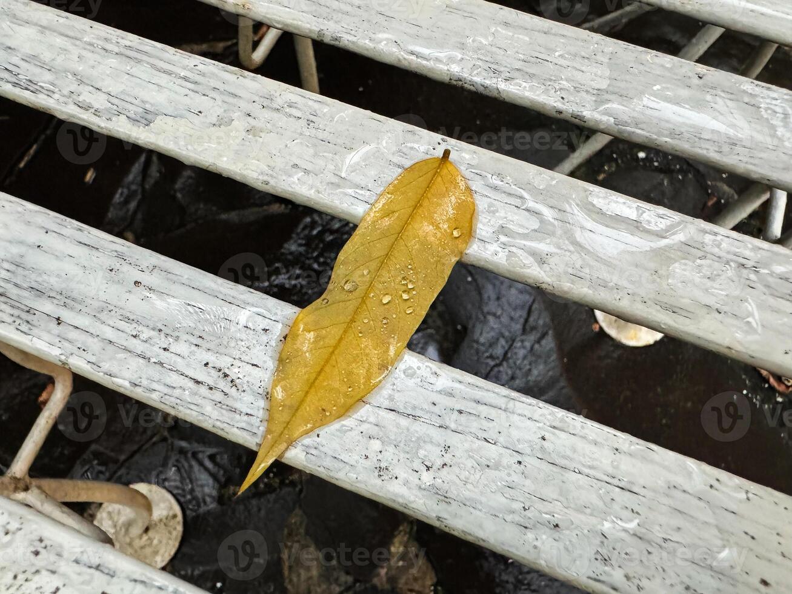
[request] In the real world, how long is the yellow leaf at (x=368, y=304)? A rough figure will do.
[reply] I'd put the yellow leaf at (x=368, y=304) at 143 mm.
[request] Depth of the yellow leaf at (x=368, y=304) from the viewer? A rough figure will do.
[reply] Roughly 254 mm.
